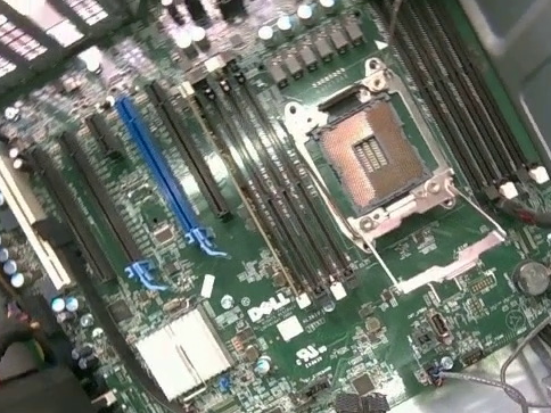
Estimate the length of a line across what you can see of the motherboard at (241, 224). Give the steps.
Real size ≈ 30.5 cm
Endpoints: (57, 323), (499, 86)
Size in the image = √((499 − 57)² + (323 − 86)²) = 502 px
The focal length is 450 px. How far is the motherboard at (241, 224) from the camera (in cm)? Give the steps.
Depth = focal length × real size / size in the image = 450 × 30.5 / 502 = 27.3 cm
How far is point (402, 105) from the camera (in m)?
0.273
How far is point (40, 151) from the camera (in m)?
0.266
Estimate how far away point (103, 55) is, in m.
0.272
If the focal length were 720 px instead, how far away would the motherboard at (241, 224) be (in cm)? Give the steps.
Depth = focal length × real size / size in the image = 720 × 30.5 / 502 = 43.7 cm
